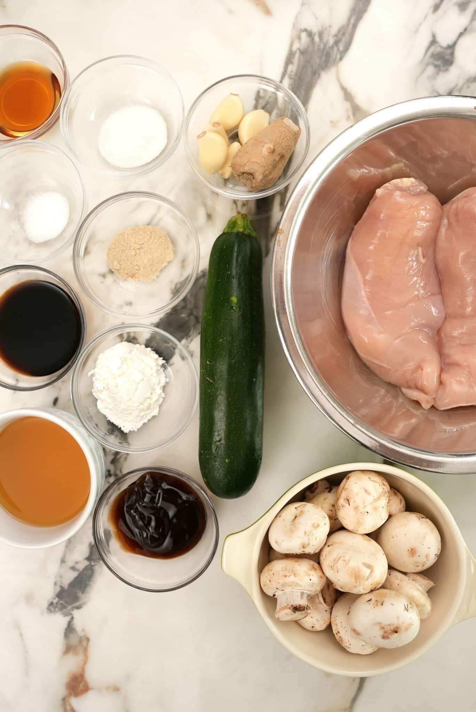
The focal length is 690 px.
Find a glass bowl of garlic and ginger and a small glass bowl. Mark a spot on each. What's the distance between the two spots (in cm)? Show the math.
Glass bowl of garlic and ginger: pixel (250, 101), depth ≈ 51.6 cm
Small glass bowl: pixel (134, 290), depth ≈ 52.7 cm
Difference across the image ≈ 16.6 cm
Depth difference = 52.7 - 51.6 = 1.1 cm
Total distance = √(difference across the image² + depth difference²) = √(16.6² + 1.1²) = 16.6 cm
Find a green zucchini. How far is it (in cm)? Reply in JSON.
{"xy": [233, 363], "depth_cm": 47.9}
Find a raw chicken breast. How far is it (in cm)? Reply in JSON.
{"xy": [397, 289], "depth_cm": 45.1}
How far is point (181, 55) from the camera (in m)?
0.518
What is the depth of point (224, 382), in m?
0.481
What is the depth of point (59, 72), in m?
0.521
